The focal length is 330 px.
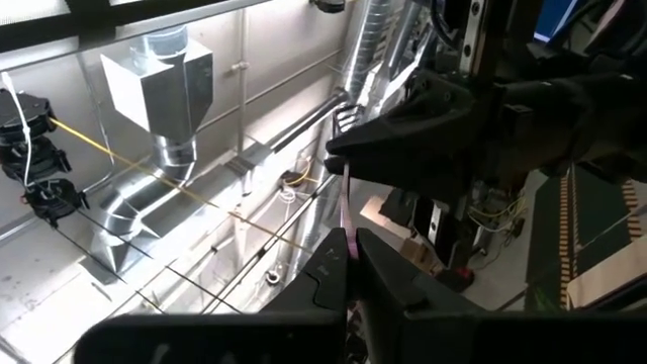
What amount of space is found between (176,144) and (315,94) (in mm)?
2468

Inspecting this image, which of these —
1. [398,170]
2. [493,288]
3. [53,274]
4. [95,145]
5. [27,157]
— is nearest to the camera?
[398,170]

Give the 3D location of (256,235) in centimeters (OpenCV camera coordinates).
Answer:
(-98.3, 70.4, 461.3)

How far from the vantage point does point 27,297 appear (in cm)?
261.9

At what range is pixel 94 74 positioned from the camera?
208.4 centimetres

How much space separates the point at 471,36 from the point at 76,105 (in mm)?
2615

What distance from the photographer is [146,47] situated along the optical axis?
1.977 m

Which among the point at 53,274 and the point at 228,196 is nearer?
the point at 53,274

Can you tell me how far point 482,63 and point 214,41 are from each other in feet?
9.666

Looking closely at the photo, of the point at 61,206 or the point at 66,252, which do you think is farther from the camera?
the point at 66,252

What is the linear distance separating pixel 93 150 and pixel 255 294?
3278mm

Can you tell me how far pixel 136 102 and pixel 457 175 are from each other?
231.5cm

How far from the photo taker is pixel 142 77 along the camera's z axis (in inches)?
75.24

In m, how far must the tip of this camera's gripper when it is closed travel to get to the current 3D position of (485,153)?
0.120

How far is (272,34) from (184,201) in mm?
1839

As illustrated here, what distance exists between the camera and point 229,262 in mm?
4447

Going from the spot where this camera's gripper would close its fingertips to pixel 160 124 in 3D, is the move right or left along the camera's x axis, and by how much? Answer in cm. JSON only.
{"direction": "left", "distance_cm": 114.8}

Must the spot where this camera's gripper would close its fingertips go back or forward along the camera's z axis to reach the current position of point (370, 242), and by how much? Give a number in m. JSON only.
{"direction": "back", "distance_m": 0.019}

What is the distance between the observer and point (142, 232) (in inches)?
117.60

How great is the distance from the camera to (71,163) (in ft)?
7.544

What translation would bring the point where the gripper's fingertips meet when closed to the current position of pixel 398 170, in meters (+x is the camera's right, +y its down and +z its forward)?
(0.031, -0.027, 0.077)

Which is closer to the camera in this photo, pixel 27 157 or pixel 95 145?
pixel 27 157

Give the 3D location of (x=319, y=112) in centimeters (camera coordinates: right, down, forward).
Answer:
(-8.6, -101.8, 461.3)

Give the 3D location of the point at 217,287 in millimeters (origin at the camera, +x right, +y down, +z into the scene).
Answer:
(-1495, 1417, 4507)

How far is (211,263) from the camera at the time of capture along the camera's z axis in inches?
161.38

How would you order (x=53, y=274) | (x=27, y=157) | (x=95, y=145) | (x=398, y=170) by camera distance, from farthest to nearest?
(x=53, y=274) > (x=95, y=145) > (x=27, y=157) > (x=398, y=170)

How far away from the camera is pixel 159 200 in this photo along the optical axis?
9.526 ft
